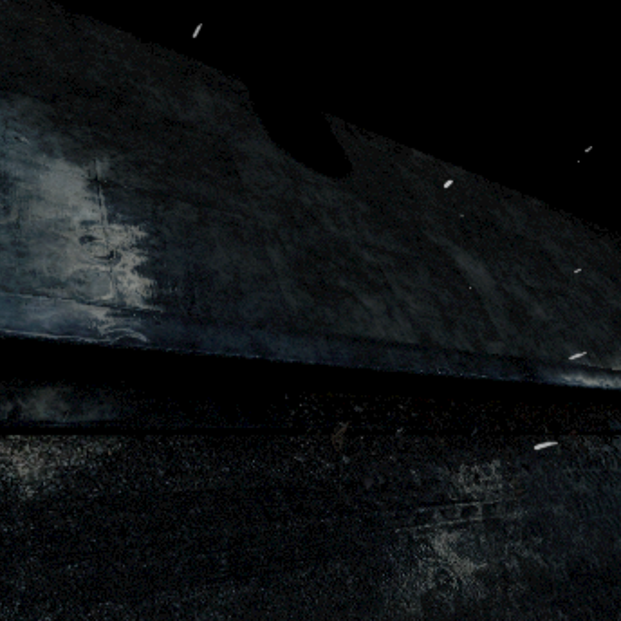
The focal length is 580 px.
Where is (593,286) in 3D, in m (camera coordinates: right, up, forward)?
(4.26, 0.36, 8.28)

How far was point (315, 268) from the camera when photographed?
4.96m

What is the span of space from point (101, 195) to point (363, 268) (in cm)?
226

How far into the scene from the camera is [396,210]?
665cm

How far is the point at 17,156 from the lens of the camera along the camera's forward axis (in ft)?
13.7

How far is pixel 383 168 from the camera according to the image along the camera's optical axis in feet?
24.1

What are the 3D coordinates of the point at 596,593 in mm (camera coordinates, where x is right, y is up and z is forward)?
(2218, -2184, 4128)

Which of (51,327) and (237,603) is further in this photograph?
(51,327)

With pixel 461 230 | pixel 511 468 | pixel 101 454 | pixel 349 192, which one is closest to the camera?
pixel 101 454

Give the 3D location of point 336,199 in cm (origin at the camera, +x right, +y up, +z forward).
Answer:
(31, 114, 609)

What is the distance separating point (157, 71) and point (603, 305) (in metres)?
6.42

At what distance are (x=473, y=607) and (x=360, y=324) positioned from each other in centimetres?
224

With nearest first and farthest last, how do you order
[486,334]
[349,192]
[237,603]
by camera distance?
[237,603], [486,334], [349,192]

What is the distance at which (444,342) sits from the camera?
5.13 meters

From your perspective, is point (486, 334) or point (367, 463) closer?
point (367, 463)

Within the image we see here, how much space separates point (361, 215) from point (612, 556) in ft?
13.1

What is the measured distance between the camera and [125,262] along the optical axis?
392cm

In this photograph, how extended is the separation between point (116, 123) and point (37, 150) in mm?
915

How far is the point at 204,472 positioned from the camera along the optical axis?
133 inches

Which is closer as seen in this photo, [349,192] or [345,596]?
[345,596]

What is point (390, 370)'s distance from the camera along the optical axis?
14.5 ft

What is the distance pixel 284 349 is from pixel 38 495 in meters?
1.71

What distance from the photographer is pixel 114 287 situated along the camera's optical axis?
3716 mm
